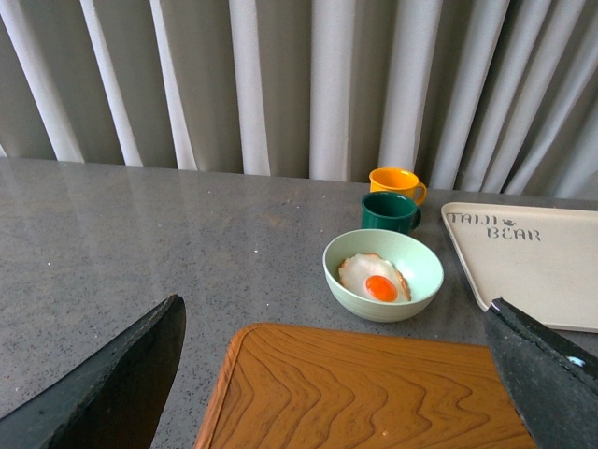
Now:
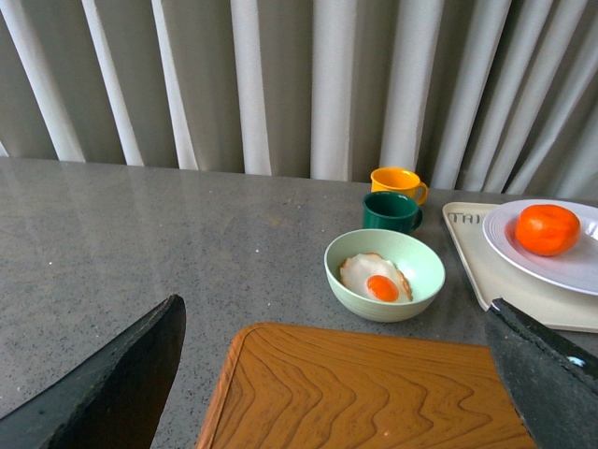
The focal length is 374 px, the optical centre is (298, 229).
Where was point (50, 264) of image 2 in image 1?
[49, 264]
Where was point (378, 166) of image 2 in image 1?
[377, 166]
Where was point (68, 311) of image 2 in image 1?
[67, 312]
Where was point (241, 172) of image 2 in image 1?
[240, 172]
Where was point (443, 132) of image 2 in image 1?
[442, 132]
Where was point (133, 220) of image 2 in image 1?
[131, 220]
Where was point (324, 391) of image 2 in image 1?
[323, 391]
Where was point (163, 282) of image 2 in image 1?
[162, 283]
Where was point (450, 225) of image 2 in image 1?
[449, 226]
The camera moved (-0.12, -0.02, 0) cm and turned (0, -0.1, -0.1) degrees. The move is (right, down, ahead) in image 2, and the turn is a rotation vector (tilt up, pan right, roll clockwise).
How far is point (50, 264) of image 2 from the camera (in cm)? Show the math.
In image 1: (49, 264)
Lens distortion: small
Corrected for the turn = (49, 264) rotated by (0, 0.1, 0.1) degrees = (50, 264)
Parallax in x = 50 − 50 = 0 px, too small to triangulate
Estimated depth ≈ 48.0 cm
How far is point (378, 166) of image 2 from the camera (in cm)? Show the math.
In image 1: (377, 166)
Lens distortion: small
Corrected for the turn = (377, 166) rotated by (0, 0.1, 0.1) degrees = (378, 166)
Parallax in x = 378 − 378 = 0 px, too small to triangulate
Estimated depth ≈ 71.3 cm
